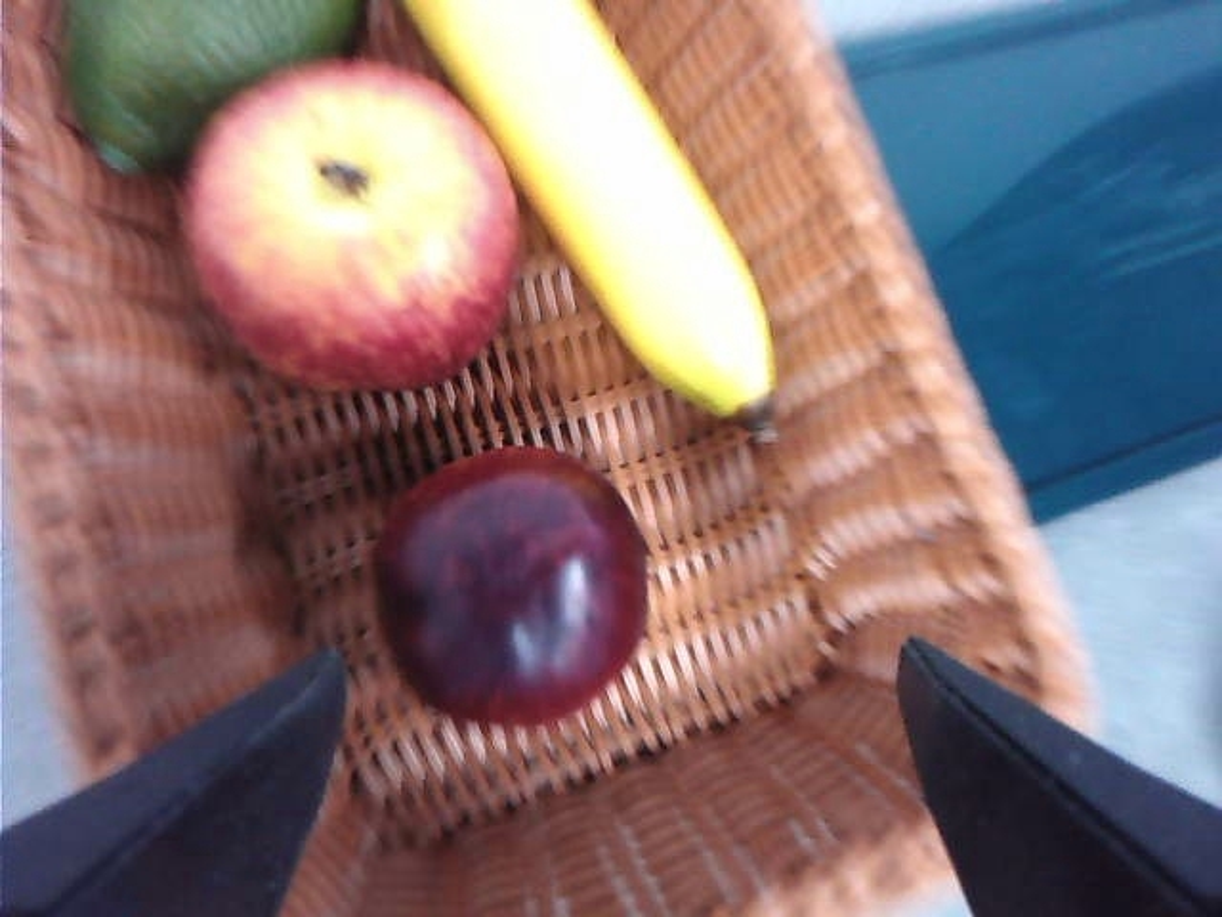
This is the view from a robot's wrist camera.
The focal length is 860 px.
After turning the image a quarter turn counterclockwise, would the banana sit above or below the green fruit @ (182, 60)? above
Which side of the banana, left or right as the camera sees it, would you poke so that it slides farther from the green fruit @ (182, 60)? left
